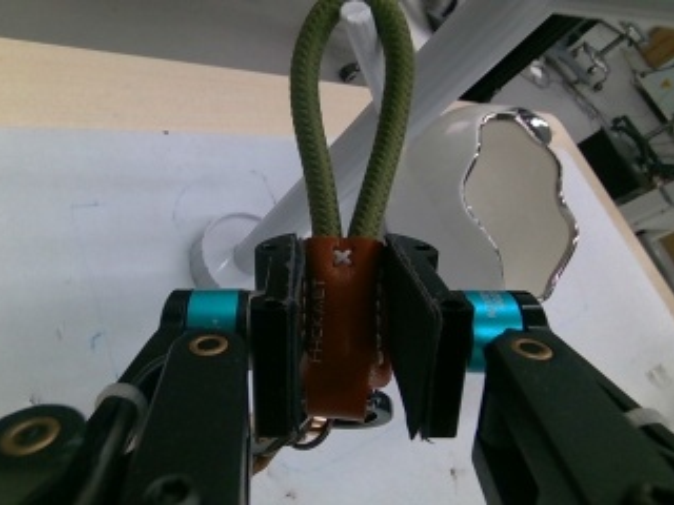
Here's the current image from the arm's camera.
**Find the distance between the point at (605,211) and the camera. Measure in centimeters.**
65 cm

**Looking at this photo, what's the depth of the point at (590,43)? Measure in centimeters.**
379 cm

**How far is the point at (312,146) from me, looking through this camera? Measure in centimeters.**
11 cm

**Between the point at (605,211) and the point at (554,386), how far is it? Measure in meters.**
0.67 m

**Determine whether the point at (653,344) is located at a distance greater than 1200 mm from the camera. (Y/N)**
N

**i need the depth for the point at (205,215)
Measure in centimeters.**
26 cm

